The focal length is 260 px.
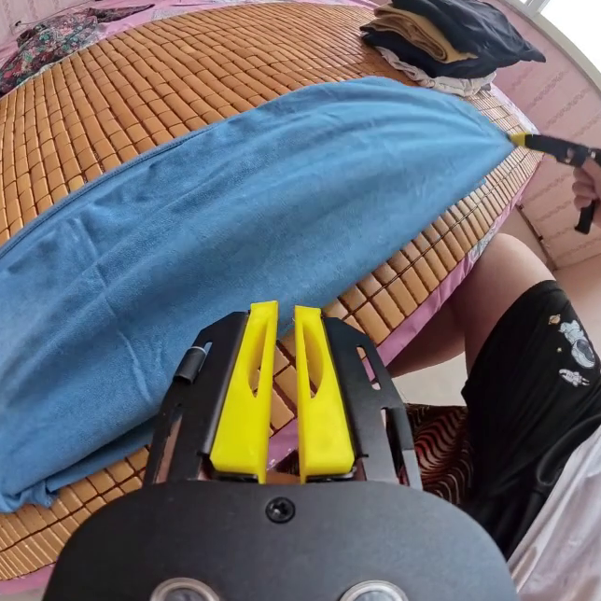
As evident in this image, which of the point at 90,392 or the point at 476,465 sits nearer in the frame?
the point at 90,392

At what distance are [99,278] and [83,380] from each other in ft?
0.28

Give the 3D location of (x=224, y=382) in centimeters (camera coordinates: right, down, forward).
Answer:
(-2.5, 2.6, 8.1)

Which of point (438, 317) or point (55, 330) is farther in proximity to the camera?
point (438, 317)

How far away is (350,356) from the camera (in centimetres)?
9.4

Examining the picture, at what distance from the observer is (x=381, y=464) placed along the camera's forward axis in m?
0.06

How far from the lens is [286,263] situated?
216 mm

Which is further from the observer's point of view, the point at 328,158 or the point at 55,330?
the point at 328,158

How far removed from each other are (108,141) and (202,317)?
26.2 centimetres

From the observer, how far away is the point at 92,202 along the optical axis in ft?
0.66

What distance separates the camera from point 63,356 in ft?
0.50

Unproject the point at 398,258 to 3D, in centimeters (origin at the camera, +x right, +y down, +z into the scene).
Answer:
(10.2, -4.3, 26.0)

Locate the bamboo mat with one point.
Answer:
(119, 90)

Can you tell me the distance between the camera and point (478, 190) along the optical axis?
0.34 m

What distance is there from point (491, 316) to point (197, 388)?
365 millimetres

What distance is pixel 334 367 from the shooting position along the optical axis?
3.56 inches

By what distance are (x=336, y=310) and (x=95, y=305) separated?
0.20 metres

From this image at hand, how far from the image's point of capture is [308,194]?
21.8 centimetres
